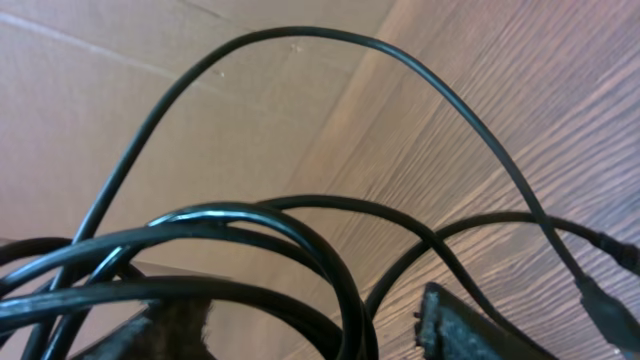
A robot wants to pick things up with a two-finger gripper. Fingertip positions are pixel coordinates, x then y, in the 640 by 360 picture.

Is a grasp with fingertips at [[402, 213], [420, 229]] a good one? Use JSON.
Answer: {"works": false, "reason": "too_narrow"}

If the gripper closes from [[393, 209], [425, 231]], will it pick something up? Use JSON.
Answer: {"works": false, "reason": "too_narrow"}

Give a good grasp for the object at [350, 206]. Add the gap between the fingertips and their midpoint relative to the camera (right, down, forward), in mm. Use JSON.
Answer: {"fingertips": [[405, 236], [416, 205]], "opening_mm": 36, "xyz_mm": [100, 45, 346]}

